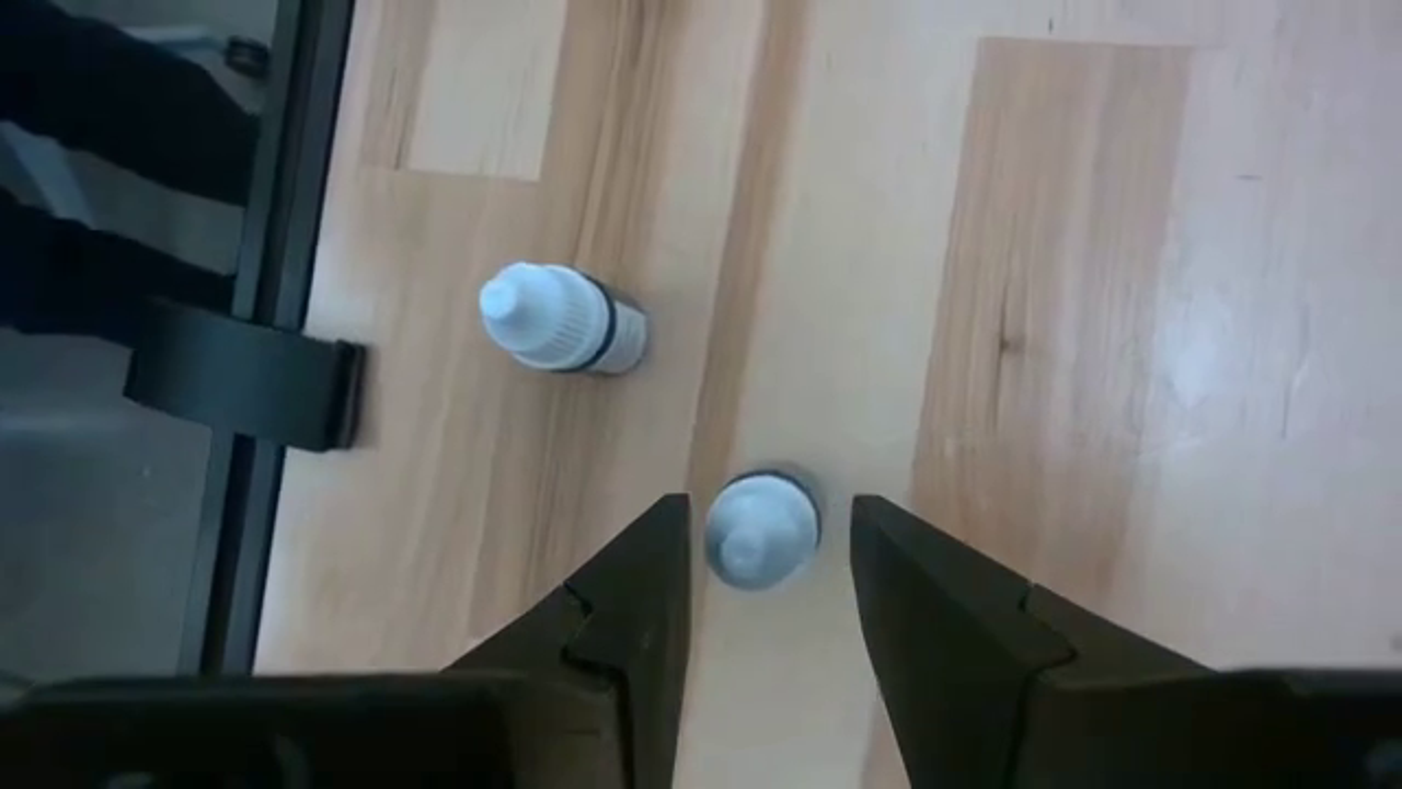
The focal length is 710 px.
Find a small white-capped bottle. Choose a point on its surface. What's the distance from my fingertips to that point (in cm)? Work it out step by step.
Where the fingertips would meet: pixel (772, 521), depth ≈ 10.9 cm
Small white-capped bottle: pixel (561, 321), depth ≈ 11.5 cm
Forward = object depth − fingertip depth = 11.5 − 10.9 = 0.6 cm
Right of the fingertips ≈ -3.3 cm
Down from the fingertips ≈ -3.1 cm
Distance = √(forward² + right² + down²) = √(0.6² + (-3.3)² + (-3.1)²) = 4.6 cm
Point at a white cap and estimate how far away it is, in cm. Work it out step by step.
Pixel: (761, 518)
Edges: (762, 472), (762, 588)
Apparent size = 588 − 472 = 116 px
Actual size ≈ 1.8 cm
Distance = focal length × actual size ÷ apparent size = 710 × 1.8 ÷ 116 = 11.0 cm
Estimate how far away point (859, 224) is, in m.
0.14
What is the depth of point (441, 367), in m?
0.16
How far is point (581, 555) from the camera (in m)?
0.15
